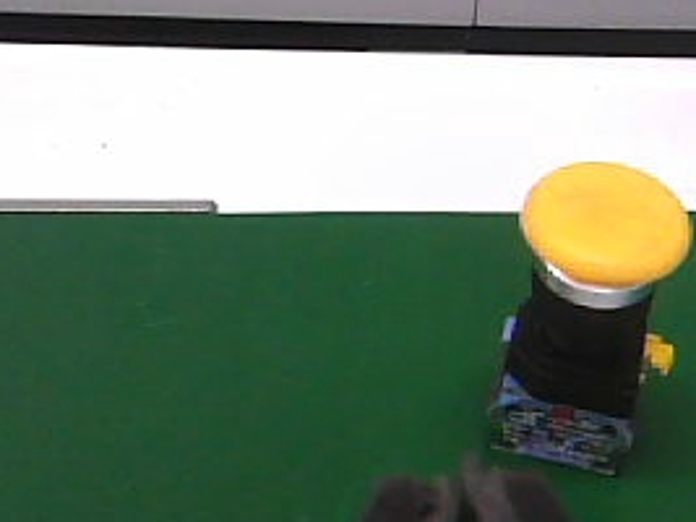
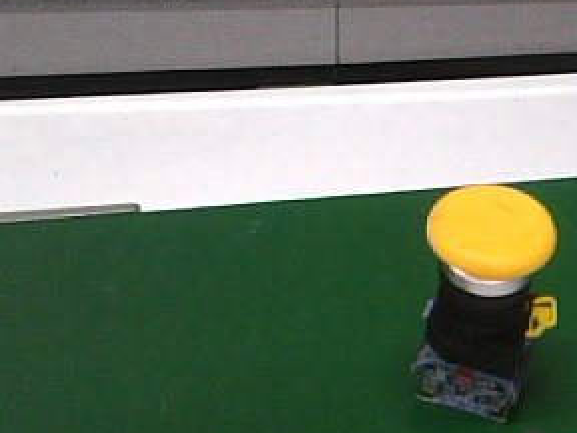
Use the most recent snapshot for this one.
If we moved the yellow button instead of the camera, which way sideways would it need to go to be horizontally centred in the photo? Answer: Left.
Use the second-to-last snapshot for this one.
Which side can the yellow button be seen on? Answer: Right.
